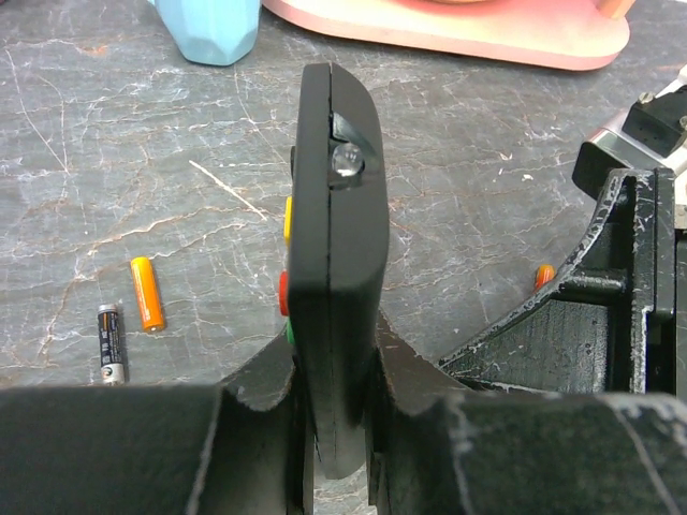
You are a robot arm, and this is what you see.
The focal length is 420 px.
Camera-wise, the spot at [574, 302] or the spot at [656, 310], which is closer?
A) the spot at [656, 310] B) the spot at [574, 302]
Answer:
A
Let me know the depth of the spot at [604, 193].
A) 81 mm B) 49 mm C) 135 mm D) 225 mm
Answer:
C
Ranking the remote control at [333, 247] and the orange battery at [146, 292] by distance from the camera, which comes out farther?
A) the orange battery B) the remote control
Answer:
A
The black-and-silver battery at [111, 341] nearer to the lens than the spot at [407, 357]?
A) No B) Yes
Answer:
A
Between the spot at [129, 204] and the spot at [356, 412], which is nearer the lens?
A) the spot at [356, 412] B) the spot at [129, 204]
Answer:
A
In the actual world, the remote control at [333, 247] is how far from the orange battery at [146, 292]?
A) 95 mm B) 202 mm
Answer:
B
